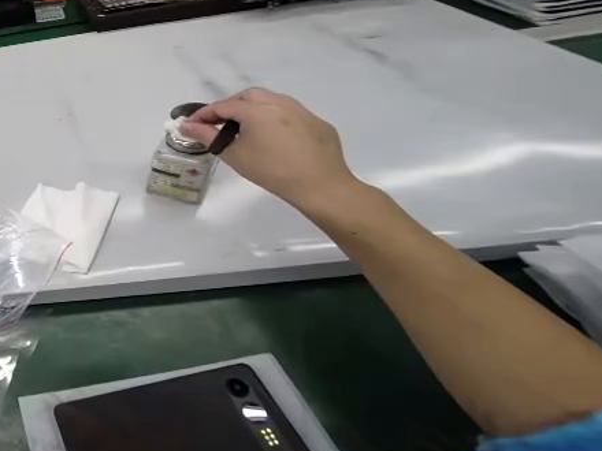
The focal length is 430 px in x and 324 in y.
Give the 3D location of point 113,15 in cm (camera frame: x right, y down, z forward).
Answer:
(-22.0, -43.7, 66.0)

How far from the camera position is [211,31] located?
2.271 ft

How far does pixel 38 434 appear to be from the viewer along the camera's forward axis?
0.35 metres

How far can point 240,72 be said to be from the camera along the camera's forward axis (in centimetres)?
64.7

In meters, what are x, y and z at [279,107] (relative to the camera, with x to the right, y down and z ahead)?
(0.000, -0.105, 0.359)

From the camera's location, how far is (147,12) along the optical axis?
68.3 cm

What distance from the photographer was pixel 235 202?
1.622 feet

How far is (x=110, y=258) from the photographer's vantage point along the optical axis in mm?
411

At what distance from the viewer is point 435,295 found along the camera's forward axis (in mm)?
350

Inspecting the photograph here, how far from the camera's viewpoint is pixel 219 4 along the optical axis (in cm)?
71.7

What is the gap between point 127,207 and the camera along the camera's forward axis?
450mm

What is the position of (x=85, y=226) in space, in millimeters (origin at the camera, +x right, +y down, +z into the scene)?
(-166, 18, 419)

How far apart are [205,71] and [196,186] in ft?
0.98
